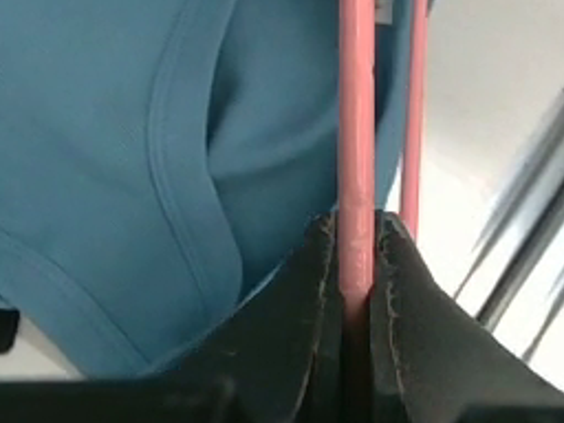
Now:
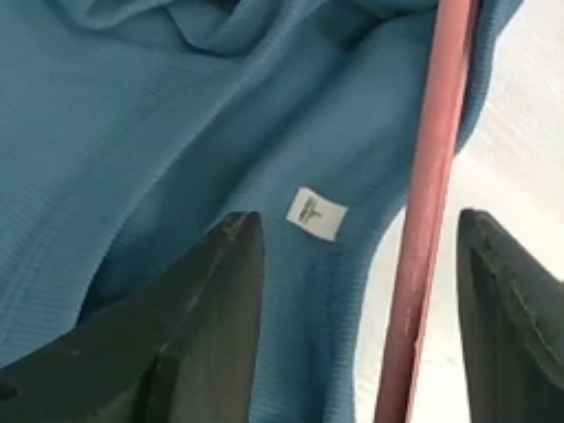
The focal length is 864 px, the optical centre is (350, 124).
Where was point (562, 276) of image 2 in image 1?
out of view
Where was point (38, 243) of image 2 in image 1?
[186, 16]
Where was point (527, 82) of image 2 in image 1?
out of view
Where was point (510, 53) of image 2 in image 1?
out of view
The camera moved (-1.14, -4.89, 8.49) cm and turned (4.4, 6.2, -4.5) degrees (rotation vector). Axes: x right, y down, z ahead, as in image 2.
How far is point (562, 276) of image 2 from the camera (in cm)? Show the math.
In image 1: out of view, so can't triangulate
Depth by eye ≈ 30.1 cm
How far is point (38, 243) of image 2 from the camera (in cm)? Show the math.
In image 1: (186, 16)
Lens distortion: small
Corrected for the turn = (186, 16) rotated by (-4.4, -6.2, 4.5) degrees = (95, 64)
Parallax in y = 64 − 243 = -179 px
Pixels from centre = 64 − 124 = -60 px
Depth = (focal length × move down − pixels from centre × move ahead) / parallax = (864 × (-4.89) − (-60) × 8.49) / (-179) = (-4224.96 − (-509.4)) / (-179) = -3715.56 / (-179) = 20.8 cm
